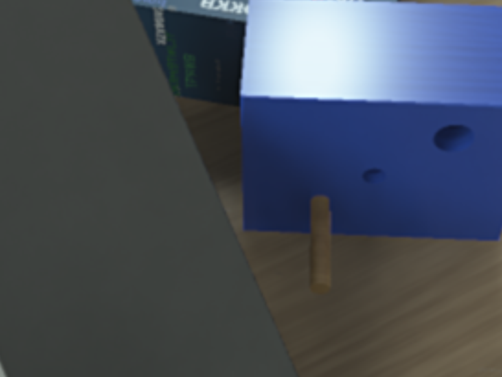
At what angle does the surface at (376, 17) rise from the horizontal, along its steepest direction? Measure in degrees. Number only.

0

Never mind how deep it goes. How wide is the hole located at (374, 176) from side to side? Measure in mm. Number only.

7

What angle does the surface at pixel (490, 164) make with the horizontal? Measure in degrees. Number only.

90

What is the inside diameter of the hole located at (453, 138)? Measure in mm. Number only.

12

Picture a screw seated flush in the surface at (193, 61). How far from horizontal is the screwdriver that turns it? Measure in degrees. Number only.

0

